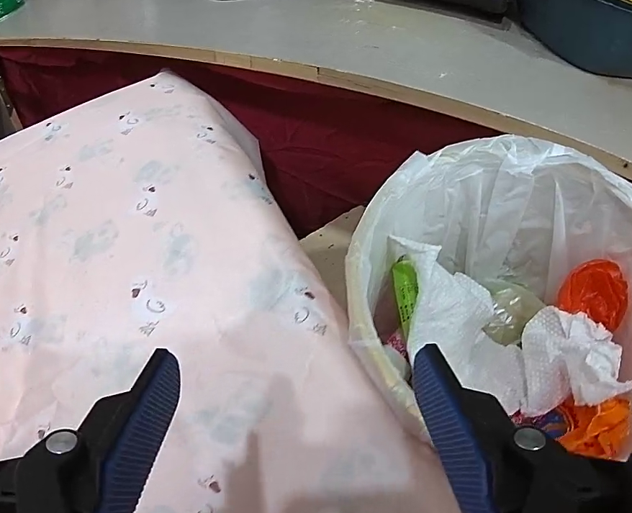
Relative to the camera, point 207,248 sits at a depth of 27.3 centimetres.
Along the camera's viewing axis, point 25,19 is 58.5 centimetres out.
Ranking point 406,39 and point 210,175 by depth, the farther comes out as point 406,39.
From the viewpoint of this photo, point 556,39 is 39.0 centimetres away.
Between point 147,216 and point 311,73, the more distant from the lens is point 311,73.
